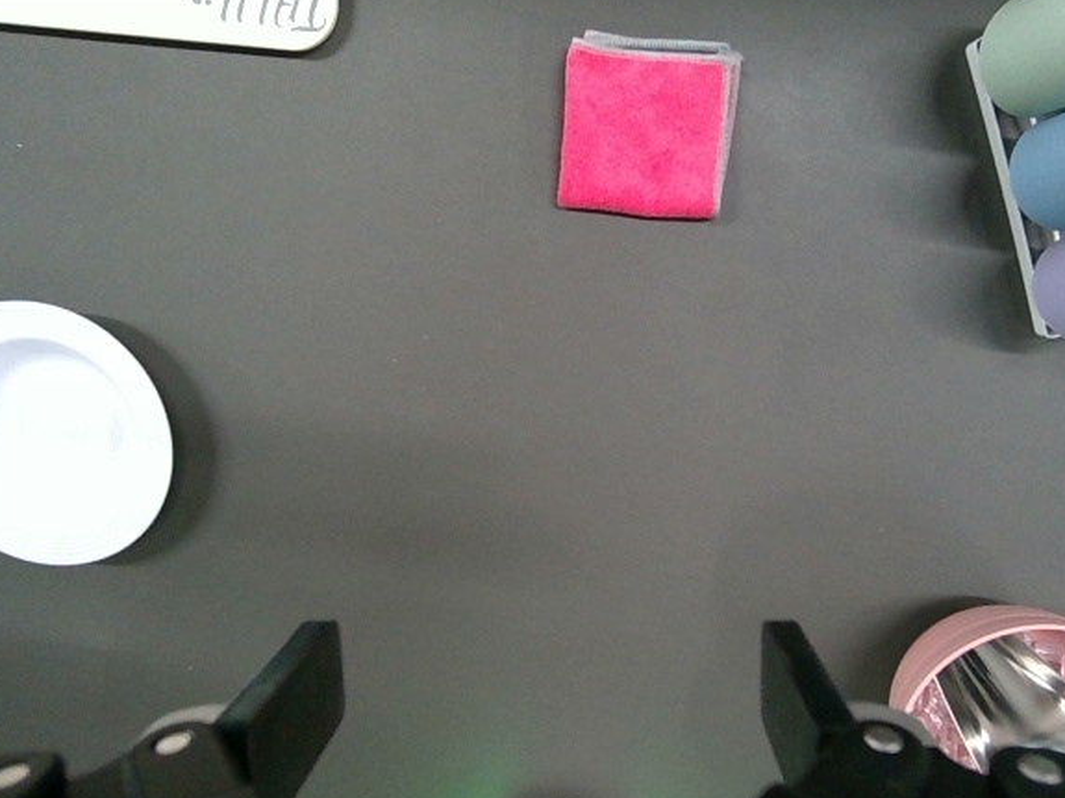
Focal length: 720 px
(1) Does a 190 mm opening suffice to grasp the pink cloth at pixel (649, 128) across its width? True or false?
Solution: True.
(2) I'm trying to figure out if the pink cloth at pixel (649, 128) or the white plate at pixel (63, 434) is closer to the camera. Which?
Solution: The pink cloth.
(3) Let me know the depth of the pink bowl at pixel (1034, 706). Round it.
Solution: 23 in.
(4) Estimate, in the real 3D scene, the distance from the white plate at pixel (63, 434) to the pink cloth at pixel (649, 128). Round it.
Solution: 22 in.
